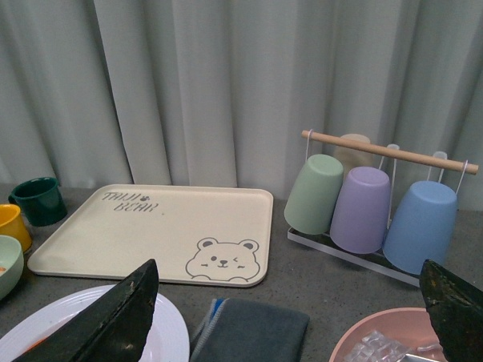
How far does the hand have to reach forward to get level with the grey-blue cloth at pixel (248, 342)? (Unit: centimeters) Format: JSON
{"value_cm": 15.9}

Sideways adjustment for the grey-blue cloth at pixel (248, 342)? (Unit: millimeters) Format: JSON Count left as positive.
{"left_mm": 18}

